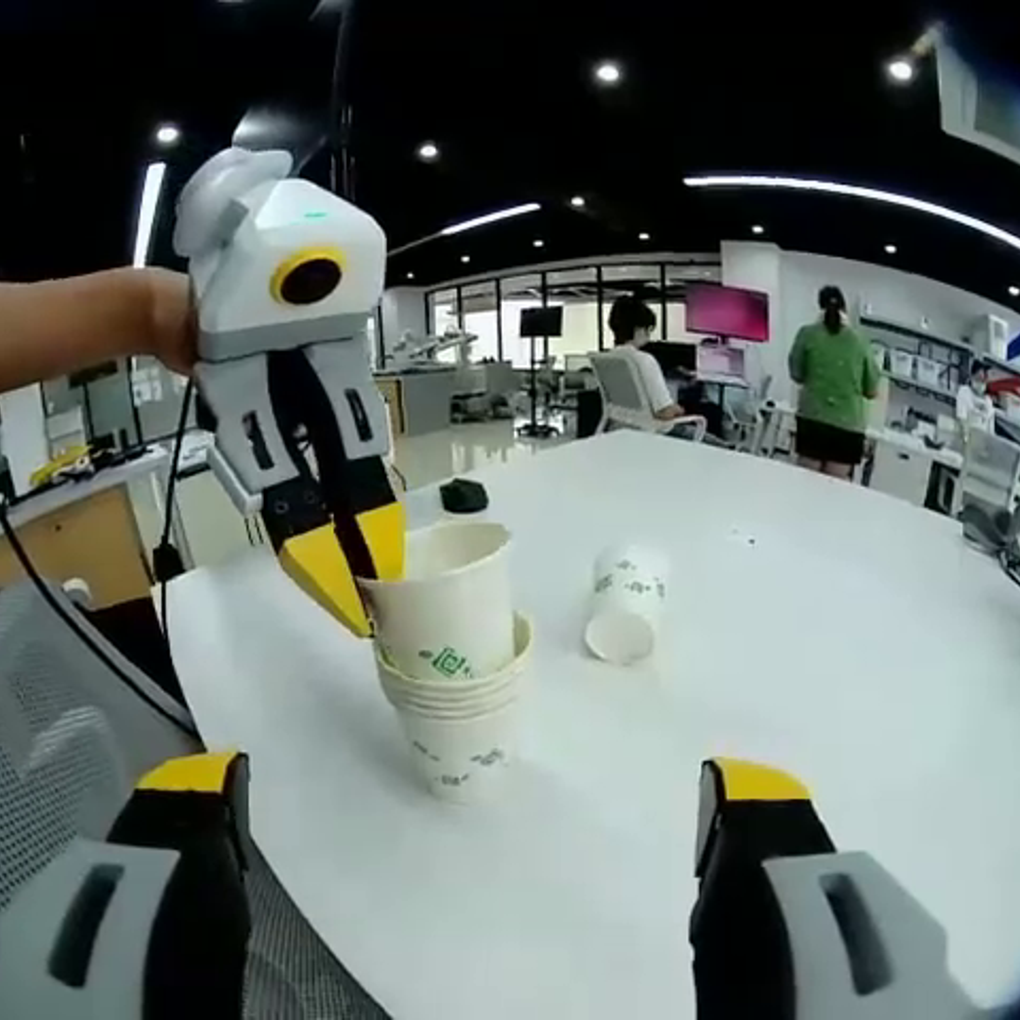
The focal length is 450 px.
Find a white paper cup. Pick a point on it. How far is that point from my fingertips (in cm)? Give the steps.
Where the fingertips would meet: pixel (508, 728), depth ≈ 12.8 cm
White paper cup: pixel (443, 621), depth ≈ 16.7 cm
Ahead = object depth - fingertip depth = 16.7 - 12.8 = 3.9 cm
Right of the fingertips ≈ -2.2 cm
Down from the fingertips ≈ -2.7 cm
Total distance = √(ahead² + right² + down²) = √(3.9² + (-2.2)² + (-2.7)²) = 5.2 cm
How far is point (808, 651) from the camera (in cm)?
31.0
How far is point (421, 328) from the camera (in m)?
5.586
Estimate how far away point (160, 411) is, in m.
4.592
